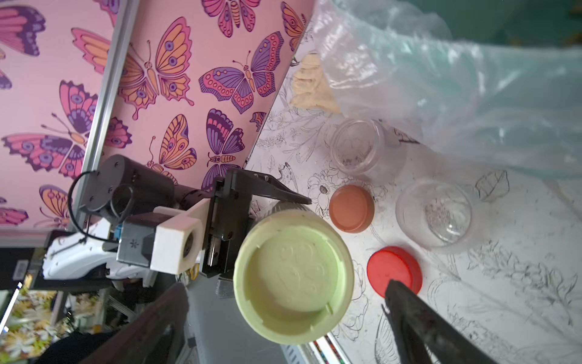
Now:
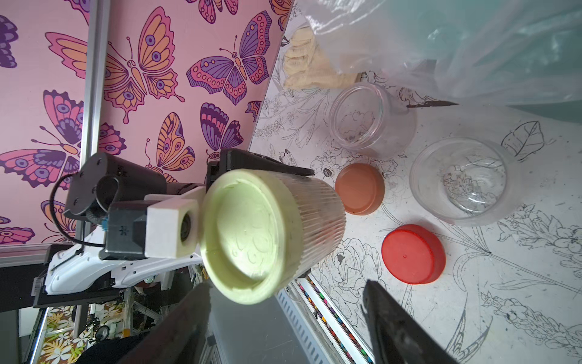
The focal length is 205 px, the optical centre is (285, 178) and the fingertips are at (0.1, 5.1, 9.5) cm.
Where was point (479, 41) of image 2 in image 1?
[455, 119]
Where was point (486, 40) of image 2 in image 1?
[458, 118]
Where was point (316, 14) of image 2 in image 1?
[331, 73]
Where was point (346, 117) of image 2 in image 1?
[345, 141]
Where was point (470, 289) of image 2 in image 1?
[441, 310]
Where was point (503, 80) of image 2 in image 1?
[469, 146]
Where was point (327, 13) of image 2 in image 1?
[342, 75]
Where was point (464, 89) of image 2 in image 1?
[441, 146]
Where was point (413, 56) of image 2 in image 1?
[405, 114]
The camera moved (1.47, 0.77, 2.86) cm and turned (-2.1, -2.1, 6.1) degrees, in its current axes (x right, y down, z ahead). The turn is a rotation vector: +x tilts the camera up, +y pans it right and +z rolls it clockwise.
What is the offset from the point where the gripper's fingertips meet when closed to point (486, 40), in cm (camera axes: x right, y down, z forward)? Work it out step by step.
In image 1: (458, 118)
Lens distortion: small, but non-square pixels can throw off triangulation
Depth by eye ~ 9.4 cm
Right of the camera ~ 9.3 cm
Down from the camera ~ -5.9 cm
Offset = (right, down, depth) - fingertips = (9.3, -5.9, 9.4) - (0.1, 5.1, 9.5) = (9.2, -11.0, -0.1) cm
If I closed now, would that point be between the fingertips? no
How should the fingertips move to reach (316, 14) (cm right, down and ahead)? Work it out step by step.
In image 1: (331, 73)
Lens distortion: small
With the camera's turn undone = (331, 73) rotated by (2.1, 2.1, -6.1) degrees = (328, 58)
Shift in y = 58 - 14 = 44 px
Pixels from centre = 58 - 178 = -120 px
Depth = (focal length * move down - pixels from centre * move ahead) / shift = (205 * 0.77 - (-120) * 2.86) / 44 = (157.85 - (-343.2)) / 44 = 501.05 / 44 = 11.4 cm
Right of the camera ~ 1.7 cm
Down from the camera ~ -8.5 cm
Offset = (right, down, depth) - fingertips = (1.7, -8.5, 11.4) - (0.1, 5.1, 9.5) = (1.6, -13.6, 1.9) cm
If I closed now, would that point be between the fingertips? no
